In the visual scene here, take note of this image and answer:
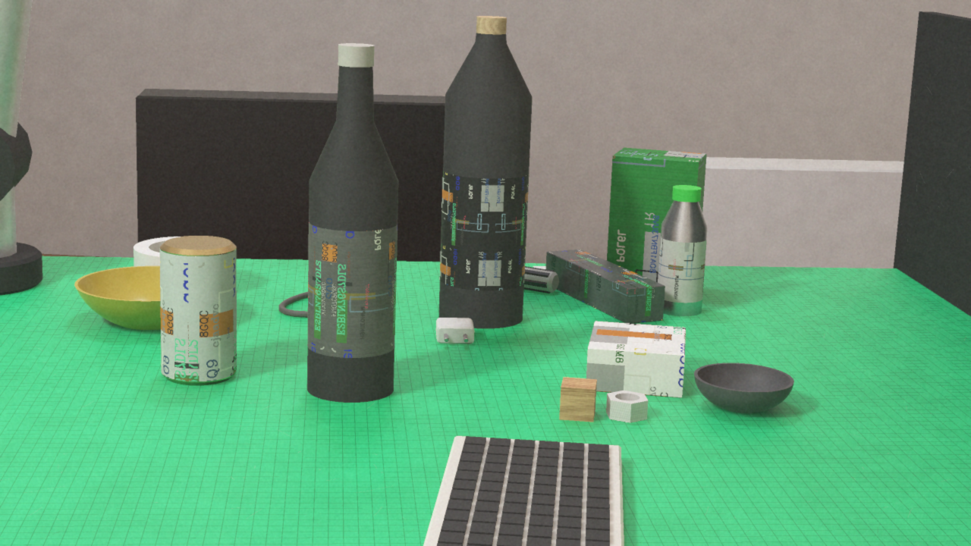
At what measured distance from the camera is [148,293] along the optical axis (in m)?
1.591

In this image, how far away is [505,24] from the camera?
5.015ft

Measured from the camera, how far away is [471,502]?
105.6cm

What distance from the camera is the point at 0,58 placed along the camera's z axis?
1583mm

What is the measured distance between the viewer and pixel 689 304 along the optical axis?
1638 millimetres

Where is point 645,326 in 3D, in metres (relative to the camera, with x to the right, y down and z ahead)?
(0.150, 0.050, 1.438)

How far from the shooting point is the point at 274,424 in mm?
1251

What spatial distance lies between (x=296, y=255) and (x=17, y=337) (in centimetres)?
155.6

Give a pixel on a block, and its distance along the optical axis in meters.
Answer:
(578, 399), 1.283 meters

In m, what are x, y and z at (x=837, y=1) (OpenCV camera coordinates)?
(0.993, -0.768, 4.328)

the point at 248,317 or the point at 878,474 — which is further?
the point at 248,317

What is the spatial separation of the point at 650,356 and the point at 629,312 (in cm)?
24.5

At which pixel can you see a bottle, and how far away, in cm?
(485, 184), 152.7 cm

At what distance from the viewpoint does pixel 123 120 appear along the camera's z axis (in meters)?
4.515

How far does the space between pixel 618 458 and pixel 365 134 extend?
0.347 meters

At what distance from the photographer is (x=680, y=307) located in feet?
5.371

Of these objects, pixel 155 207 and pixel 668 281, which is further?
pixel 155 207

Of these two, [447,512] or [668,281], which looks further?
[668,281]

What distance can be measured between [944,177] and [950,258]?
9.5cm
